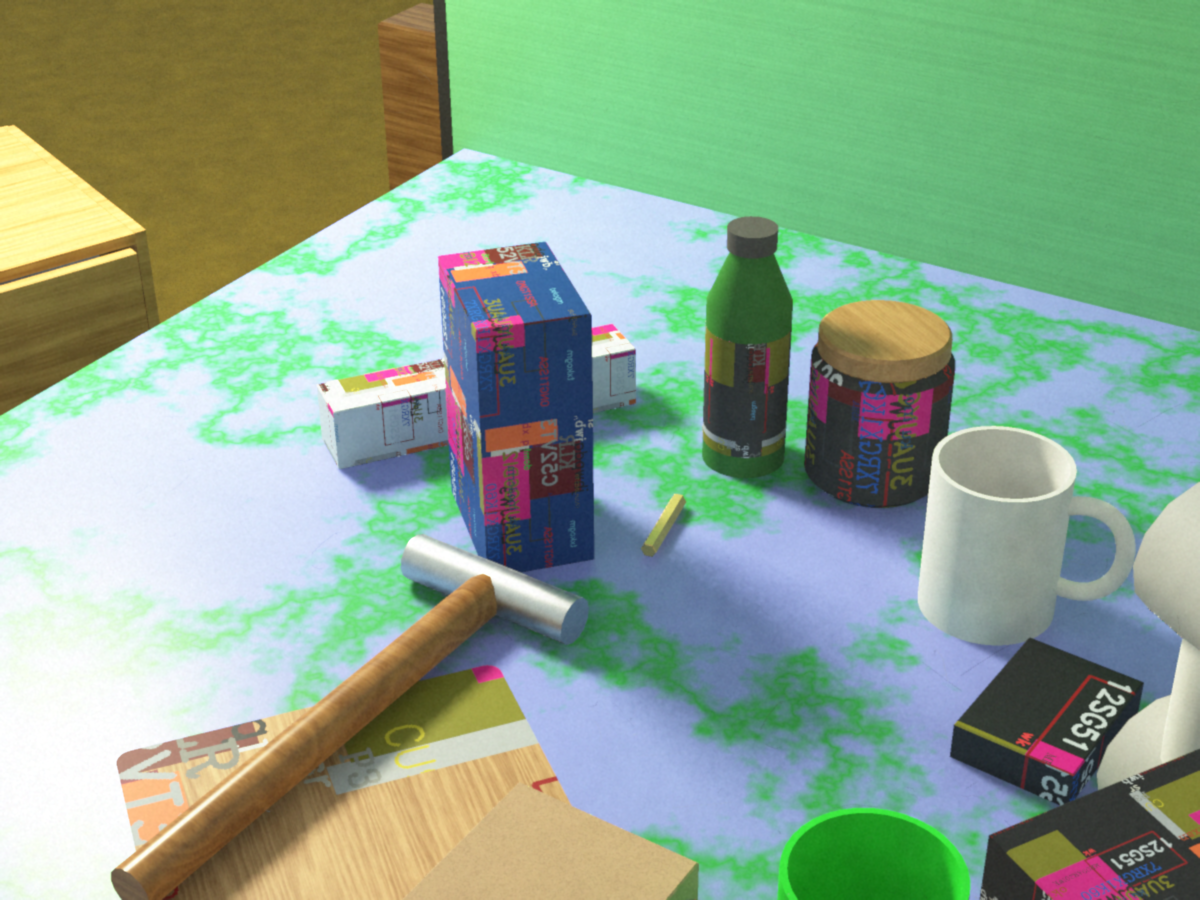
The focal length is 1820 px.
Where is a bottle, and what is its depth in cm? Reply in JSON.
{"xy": [747, 355], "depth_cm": 108.0}
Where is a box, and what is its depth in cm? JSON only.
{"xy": [1046, 721], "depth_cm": 89.7}
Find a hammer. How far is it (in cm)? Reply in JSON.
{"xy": [353, 705], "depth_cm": 91.1}
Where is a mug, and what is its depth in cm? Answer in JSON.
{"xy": [1006, 541], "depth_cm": 94.8}
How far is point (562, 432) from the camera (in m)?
1.002
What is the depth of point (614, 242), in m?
1.411
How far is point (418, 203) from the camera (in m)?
1.475
